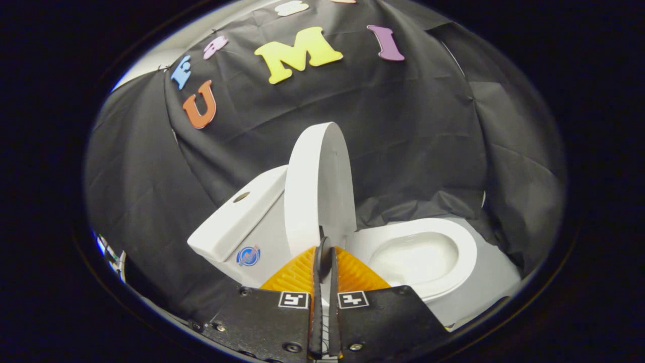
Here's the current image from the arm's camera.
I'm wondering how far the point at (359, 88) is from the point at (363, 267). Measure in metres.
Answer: 0.870 metres.
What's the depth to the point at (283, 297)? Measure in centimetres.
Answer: 6.1 centimetres.
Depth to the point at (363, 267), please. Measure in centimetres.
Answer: 10.1 centimetres.
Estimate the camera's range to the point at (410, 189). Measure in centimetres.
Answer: 102.5 centimetres.
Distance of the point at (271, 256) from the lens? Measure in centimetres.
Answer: 29.6 centimetres.
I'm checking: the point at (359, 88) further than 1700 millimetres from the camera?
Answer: No.
